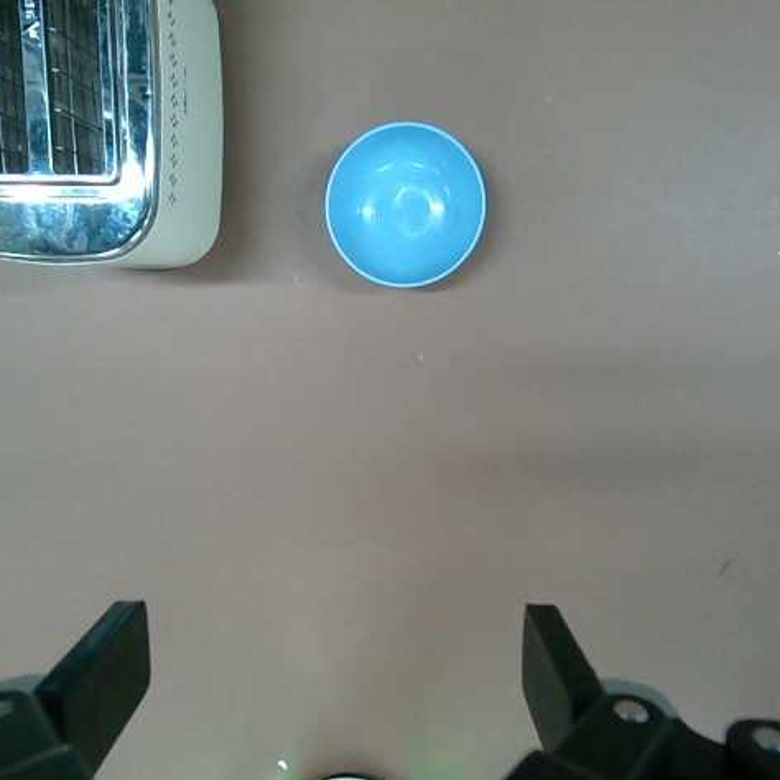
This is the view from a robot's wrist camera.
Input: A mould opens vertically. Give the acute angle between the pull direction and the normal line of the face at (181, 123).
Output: 89°.
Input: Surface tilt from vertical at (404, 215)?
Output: 86°.
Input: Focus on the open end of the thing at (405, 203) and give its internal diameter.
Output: 12 centimetres.
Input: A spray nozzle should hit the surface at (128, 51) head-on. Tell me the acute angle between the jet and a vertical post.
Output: 2°.
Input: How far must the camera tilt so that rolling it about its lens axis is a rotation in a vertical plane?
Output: 82°.
